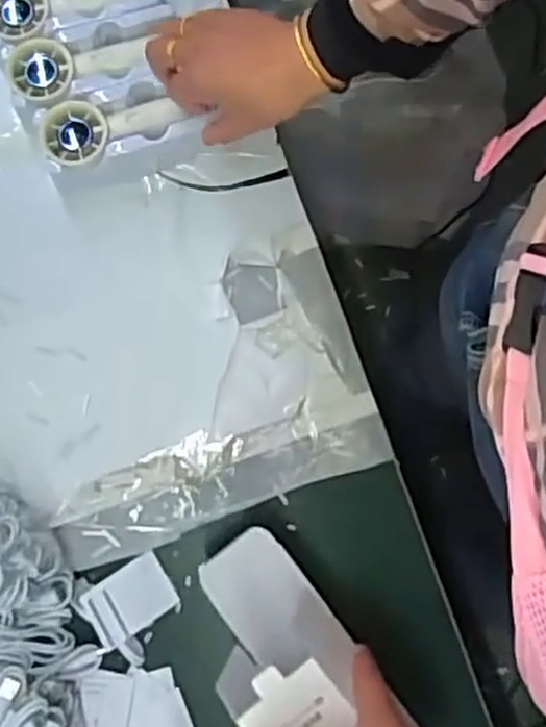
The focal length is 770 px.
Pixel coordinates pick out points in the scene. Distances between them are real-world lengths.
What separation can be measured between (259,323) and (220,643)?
254mm

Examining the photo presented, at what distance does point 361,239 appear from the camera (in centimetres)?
123.0

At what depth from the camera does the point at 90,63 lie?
625 millimetres

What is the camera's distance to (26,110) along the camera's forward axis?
2.034 ft

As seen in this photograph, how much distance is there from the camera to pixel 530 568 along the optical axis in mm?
430

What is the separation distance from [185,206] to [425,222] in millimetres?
639

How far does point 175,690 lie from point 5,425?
24.6 centimetres

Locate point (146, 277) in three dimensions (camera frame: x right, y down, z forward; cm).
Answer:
(-11.2, -7.8, 65.8)

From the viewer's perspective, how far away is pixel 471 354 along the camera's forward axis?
470 mm

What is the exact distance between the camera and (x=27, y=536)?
0.608 meters

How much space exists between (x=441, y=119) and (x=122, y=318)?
0.576 metres

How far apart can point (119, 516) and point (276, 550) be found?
0.142m

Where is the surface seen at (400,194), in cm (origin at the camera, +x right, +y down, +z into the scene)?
(19.3, -26.6, 117.1)

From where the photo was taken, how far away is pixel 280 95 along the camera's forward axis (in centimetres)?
52.4

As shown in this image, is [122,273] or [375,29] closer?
[375,29]

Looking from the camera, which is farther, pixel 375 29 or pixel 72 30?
pixel 72 30

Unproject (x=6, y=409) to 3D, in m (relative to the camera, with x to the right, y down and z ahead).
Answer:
(-0.227, 0.036, 0.648)

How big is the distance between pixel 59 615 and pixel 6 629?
4.1cm

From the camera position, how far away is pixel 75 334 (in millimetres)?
656

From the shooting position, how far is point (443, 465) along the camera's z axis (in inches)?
54.27
